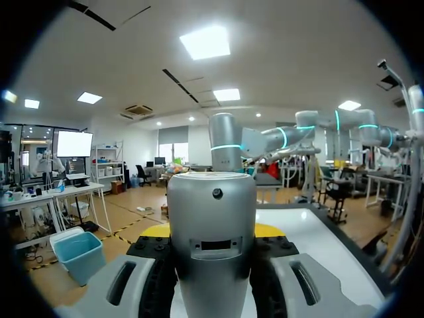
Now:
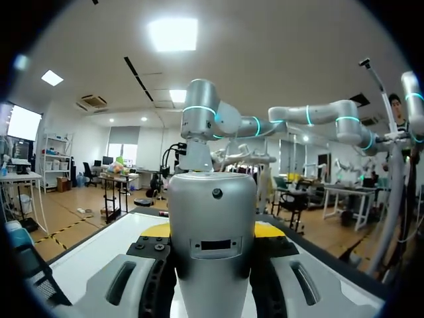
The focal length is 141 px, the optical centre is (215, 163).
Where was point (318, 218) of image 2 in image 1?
[361, 206]
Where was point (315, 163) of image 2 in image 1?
[359, 149]
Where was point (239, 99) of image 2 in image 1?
[280, 91]
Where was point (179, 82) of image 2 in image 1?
[221, 83]
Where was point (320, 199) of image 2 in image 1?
[364, 186]
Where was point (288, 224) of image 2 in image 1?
[332, 212]
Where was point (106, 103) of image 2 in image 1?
[151, 110]
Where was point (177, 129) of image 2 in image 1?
hidden
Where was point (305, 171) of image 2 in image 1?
[351, 157]
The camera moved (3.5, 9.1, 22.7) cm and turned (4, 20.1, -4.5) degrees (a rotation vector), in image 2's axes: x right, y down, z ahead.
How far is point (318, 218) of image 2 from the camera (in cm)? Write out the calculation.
In image 1: (361, 206)
Lens distortion: too large to triangulate
Estimated depth ~ 241.0 cm
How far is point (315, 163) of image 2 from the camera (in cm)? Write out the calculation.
In image 1: (359, 149)
Lens distortion: too large to triangulate
Estimated depth ~ 415.6 cm
